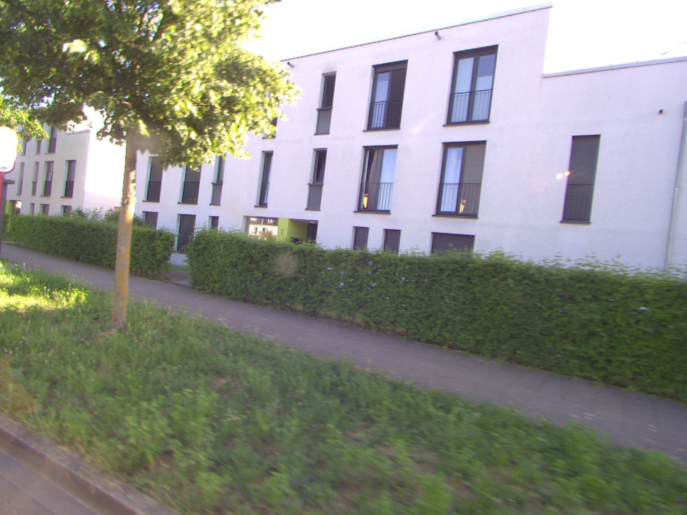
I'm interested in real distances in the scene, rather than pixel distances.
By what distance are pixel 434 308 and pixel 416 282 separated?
61 cm

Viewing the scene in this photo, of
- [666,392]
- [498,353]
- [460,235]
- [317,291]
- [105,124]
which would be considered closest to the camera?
[105,124]

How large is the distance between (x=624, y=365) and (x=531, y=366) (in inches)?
48.7

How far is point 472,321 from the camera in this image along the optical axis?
723 centimetres

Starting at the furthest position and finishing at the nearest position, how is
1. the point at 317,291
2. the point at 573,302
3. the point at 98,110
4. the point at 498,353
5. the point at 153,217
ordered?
1. the point at 153,217
2. the point at 317,291
3. the point at 498,353
4. the point at 573,302
5. the point at 98,110

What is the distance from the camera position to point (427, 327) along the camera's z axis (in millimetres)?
7535

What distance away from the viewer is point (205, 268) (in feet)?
36.4

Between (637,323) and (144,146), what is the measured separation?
685 centimetres

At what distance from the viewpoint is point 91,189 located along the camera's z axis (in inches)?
1033

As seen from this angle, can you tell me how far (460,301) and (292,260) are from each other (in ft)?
13.3

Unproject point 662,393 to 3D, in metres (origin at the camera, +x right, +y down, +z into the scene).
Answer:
(4.25, 1.74, 5.68)

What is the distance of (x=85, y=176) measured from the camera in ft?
85.2

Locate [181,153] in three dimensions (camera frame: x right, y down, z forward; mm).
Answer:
(-2090, -1282, 5454)

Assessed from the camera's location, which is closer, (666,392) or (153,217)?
(666,392)

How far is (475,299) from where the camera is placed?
281 inches

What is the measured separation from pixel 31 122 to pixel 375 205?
1156cm

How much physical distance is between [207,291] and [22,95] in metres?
6.55

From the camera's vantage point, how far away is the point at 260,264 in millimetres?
9952

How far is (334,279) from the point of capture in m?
8.74

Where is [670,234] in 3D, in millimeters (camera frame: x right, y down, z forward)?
(8047, -531, 10624)

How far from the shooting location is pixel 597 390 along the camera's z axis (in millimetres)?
5641

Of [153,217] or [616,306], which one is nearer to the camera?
[616,306]
